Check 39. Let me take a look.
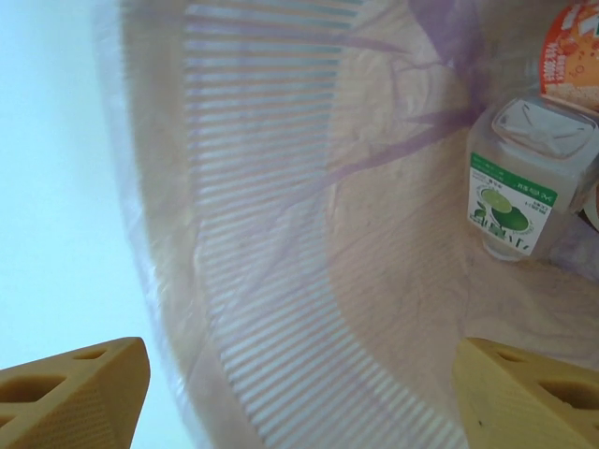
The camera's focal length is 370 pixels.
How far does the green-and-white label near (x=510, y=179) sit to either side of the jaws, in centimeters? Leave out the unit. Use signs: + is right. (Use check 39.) 12.6
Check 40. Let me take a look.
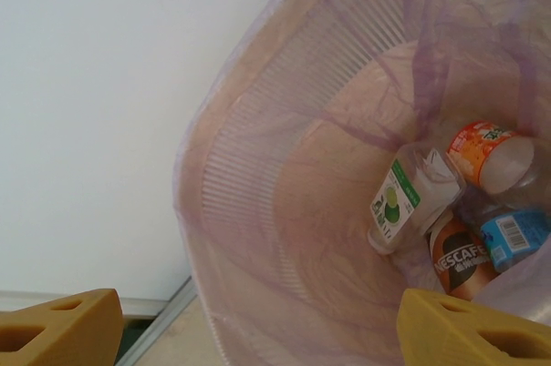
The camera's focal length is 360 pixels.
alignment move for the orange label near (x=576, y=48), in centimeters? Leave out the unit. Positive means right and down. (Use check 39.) [13.7, -6.8]
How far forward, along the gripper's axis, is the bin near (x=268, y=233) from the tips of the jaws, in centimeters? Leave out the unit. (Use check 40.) 20.4
